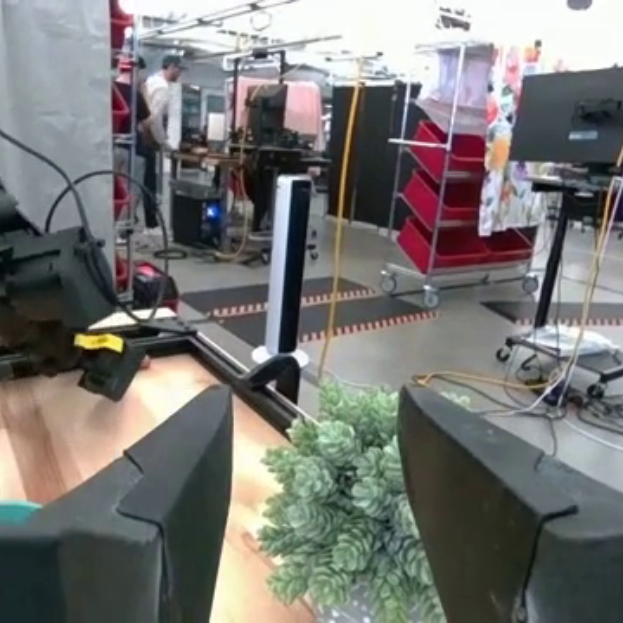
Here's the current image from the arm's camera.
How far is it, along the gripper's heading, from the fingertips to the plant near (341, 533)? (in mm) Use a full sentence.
Ignoring sideways offset, the plant near (341, 533) is ahead of the fingertips along the tool axis by 112 mm.
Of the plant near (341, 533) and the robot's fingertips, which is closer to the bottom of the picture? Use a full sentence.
The plant near (341, 533) is closer to the bottom edge than the robot's fingertips.
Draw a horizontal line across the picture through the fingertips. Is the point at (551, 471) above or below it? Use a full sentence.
In the picture, the point at (551, 471) is below the fingertips.
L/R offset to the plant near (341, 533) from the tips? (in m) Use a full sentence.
The off-center distance of the plant near (341, 533) from the gripper centerline is 0.027 m right.
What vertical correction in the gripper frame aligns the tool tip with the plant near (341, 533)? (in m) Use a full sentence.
In the gripper frame, the vertical correction needed to align with the plant near (341, 533) is 0.132 m down.
